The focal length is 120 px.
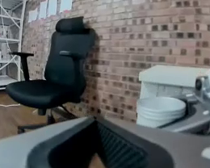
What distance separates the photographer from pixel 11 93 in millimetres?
687

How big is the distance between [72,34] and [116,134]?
1.155 metres

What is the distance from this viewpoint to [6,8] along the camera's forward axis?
6.090ft

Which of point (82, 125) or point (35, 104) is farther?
point (35, 104)

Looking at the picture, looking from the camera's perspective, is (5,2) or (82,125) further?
(5,2)

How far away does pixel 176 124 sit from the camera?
141 mm

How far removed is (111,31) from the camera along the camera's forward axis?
0.993 metres

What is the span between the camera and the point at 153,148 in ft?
0.214

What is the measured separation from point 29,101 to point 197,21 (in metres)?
1.208

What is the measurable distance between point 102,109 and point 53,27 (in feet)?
3.760

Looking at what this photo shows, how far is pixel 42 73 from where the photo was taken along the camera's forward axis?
1.567 meters

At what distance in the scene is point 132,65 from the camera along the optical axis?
0.961 meters

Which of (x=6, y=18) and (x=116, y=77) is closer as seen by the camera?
(x=116, y=77)

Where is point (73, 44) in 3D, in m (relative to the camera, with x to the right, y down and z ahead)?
(-0.291, -0.357, 1.048)

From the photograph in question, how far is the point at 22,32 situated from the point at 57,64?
145.5 centimetres

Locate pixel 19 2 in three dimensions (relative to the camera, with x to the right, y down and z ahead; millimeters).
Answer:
(-1639, -1538, 1651)

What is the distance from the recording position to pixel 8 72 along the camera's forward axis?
2284 mm
